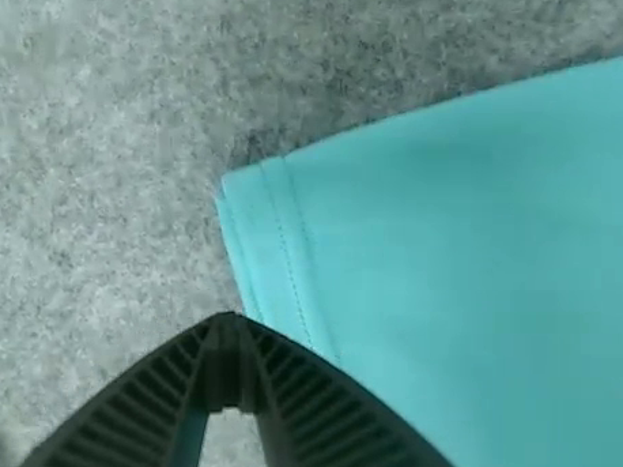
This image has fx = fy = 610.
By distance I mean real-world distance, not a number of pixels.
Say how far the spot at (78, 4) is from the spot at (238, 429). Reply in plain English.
Approximately 14.0 cm.
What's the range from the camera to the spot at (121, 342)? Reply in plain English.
It's roughly 19.3 cm from the lens.
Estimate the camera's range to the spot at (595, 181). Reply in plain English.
The camera is 18.1 cm from the spot at (595, 181).
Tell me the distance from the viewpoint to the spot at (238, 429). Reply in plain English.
19.5 cm or so.
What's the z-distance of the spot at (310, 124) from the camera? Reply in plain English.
Estimated at 18.3 cm.
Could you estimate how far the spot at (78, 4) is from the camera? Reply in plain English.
Approximately 17.9 cm.
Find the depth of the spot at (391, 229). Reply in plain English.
Around 18.2 cm.
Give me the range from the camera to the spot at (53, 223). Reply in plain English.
Depth: 18.8 cm.
